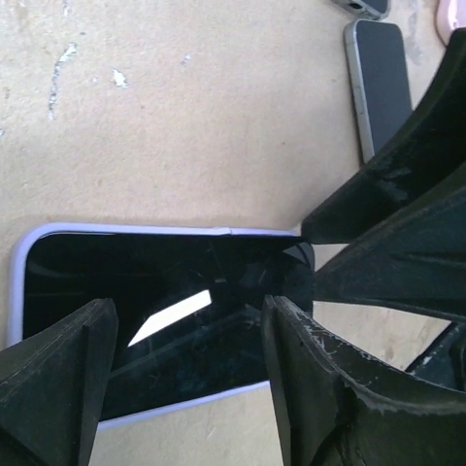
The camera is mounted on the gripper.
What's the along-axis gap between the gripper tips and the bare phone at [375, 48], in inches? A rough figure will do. 8
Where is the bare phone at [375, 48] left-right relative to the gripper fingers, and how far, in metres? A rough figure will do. right by 0.12
